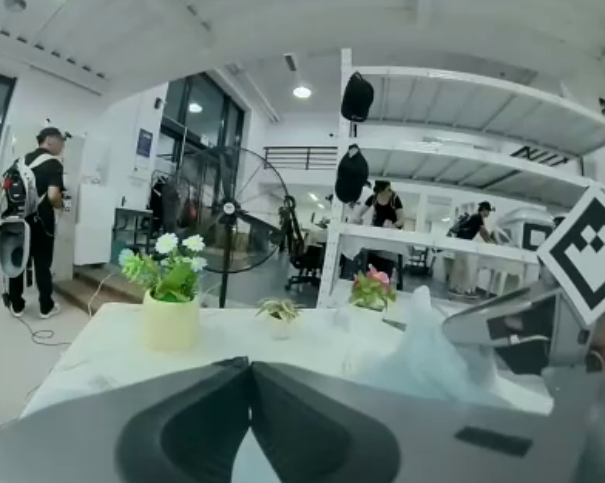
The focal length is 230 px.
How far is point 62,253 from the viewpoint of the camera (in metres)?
1.74

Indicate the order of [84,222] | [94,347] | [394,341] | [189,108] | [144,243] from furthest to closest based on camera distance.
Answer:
1. [189,108]
2. [144,243]
3. [84,222]
4. [394,341]
5. [94,347]

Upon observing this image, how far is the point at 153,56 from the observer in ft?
6.38

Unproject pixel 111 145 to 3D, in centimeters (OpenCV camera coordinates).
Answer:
(-263.5, -143.7, 249.7)

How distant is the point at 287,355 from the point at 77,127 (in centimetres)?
359.8

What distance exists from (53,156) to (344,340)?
7.653ft

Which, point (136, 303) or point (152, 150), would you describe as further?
point (152, 150)

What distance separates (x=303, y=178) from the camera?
685.1 centimetres

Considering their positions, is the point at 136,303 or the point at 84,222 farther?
the point at 84,222

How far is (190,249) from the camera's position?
342mm

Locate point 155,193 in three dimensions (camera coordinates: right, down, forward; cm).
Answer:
(-249.9, -86.6, 346.0)

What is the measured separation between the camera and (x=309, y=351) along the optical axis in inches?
15.83

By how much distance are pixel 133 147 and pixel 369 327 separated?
4030 mm

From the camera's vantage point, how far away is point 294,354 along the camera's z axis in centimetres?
38.0

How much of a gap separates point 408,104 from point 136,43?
107.58 inches

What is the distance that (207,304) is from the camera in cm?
189.1

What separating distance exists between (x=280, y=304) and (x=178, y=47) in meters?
2.95

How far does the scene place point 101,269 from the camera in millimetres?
2184

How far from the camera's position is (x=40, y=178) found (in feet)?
3.38

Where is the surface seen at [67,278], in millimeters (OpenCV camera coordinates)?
(-2640, 416, 1794)

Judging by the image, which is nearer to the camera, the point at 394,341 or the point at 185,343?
the point at 185,343

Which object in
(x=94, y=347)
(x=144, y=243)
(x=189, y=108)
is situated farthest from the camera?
(x=189, y=108)

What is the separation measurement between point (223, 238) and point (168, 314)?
45.37 inches
